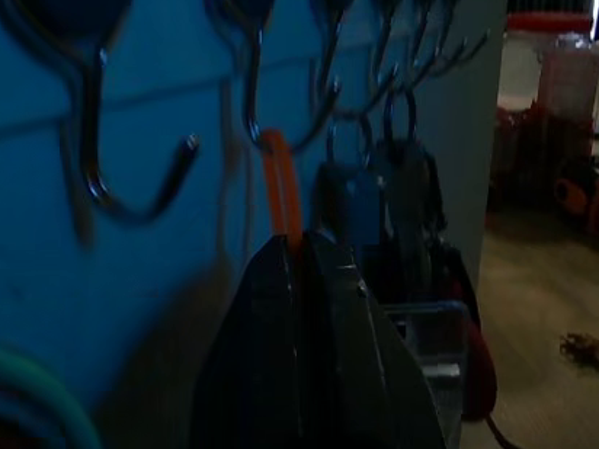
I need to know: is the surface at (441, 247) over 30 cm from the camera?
no
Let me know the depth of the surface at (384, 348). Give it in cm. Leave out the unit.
7.9
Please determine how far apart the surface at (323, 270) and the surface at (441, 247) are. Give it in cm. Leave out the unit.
11.4
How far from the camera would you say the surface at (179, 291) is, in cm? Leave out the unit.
10.9
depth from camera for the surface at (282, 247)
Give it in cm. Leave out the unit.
9.6
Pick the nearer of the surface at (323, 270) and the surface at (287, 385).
surface at (287, 385)
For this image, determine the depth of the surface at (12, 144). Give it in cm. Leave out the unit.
7.0
